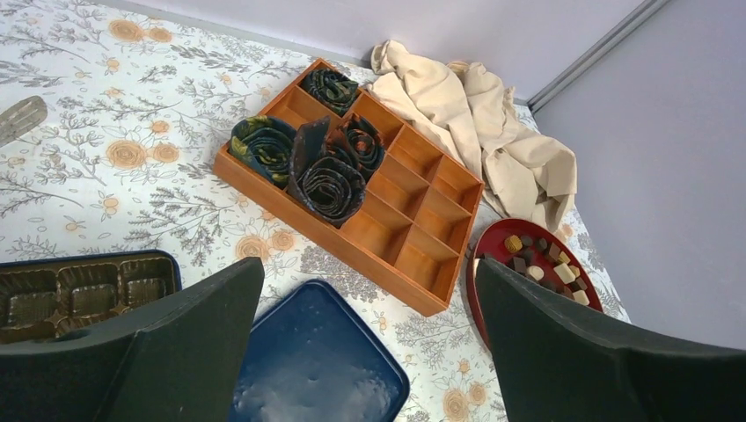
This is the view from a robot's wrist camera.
Question: Robot gripper question: is the blue lid within 7 inches of the fingertips in a straight line?
(1) Yes
(2) No
Answer: (2)

Question: which direction does the wooden box at pixel (399, 241) need to go to line up with the gripper, right or left as seen in the picture?
(1) right
(2) left
Answer: (2)

Question: Would going 20 inches forward leave the gripper's fingertips short of the wooden box at pixel (399, 241)?
(1) No
(2) Yes
Answer: (1)

Question: Tell me whether the wooden box at pixel (399, 241) needs to go down or up in the image to reach the blue lid.
(1) up
(2) down
Answer: (2)

